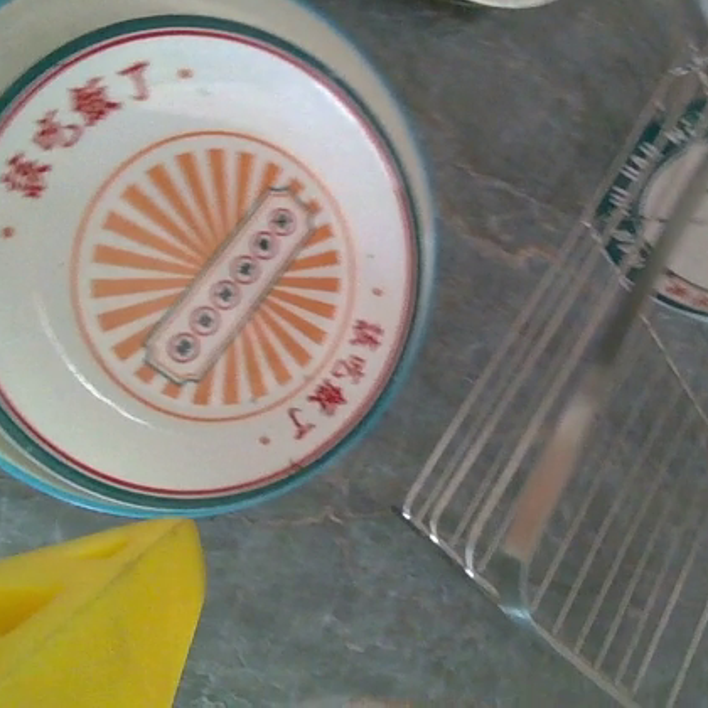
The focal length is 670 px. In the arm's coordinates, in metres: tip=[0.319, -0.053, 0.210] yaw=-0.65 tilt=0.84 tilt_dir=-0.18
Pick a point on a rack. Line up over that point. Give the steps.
Rack: at (622, 422)
Where the gripper would land: (85, 374)
Offset right in the picture ≈ 0.345 m
Offset up in the picture ≈ -0.090 m
Picture right, in the arm's axes = (cos(yaw), sin(yaw)) = (cos(-0.65), sin(-0.65)) = (0.796, -0.605)
Picture up, in the arm's axes = (-sin(yaw), cos(yaw)) = (0.605, 0.796)
Move = offset right × picture right + offset up × picture up = 0.345 × (0.796, -0.605) + (-0.090) × (0.605, 0.796) = (0.220, -0.280) m
Goal = tip + move = (0.319, -0.053) + (0.220, -0.280) = (0.539, -0.333) m
Distance to move = √(0.220² + (-0.280)²) = 0.356 m
Already lined up (within 0.02 m)? 0.356 ≥ 0.02, so no
